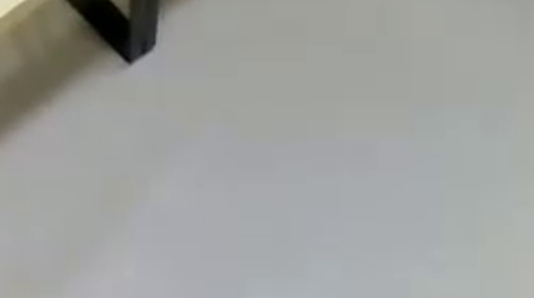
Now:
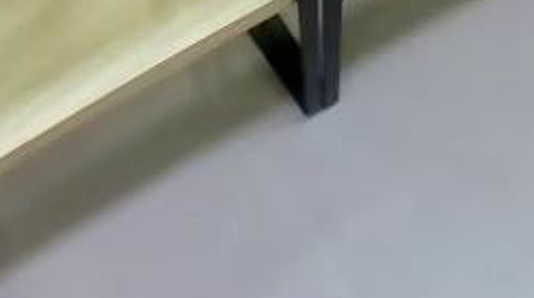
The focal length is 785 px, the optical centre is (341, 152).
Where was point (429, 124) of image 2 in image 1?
[239, 56]
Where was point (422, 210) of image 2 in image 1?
[246, 131]
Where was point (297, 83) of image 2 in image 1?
[119, 30]
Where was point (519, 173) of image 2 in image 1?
[325, 88]
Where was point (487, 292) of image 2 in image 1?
[316, 193]
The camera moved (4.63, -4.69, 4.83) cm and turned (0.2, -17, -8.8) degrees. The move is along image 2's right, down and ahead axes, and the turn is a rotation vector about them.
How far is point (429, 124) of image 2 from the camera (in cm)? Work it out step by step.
Same point in image 1: (239, 56)
Lens distortion: small
With the camera's turn undone = (239, 56) rotated by (-0.2, 17, 8.8) degrees = (489, 61)
Shift in y = 61 − 124 = -63 px
Pixels from centre = 61 − 152 = -91 px
Depth = (focal length × move down − pixels from centre × move ahead) / shift = (785 × (-4.69) − (-91) × 4.83) / (-63) = (-3681.65 − (-439.53)) / (-63) = -3242.12 / (-63) = 51.5 cm
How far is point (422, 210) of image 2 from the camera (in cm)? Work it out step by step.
Same point in image 1: (246, 131)
Lens distortion: small
With the camera's turn undone = (246, 131) rotated by (-0.2, 17, 8.8) degrees = (484, 137)
Shift in y = 137 − 210 = -73 px
Pixels from centre = 137 − 152 = -15 px
Depth = (focal length × move down − pixels from centre × move ahead) / shift = (785 × (-4.69) − (-15) × 4.83) / (-73) = (-3681.65 − (-72.45)) / (-73) = -3609.2 / (-73) = 49.4 cm
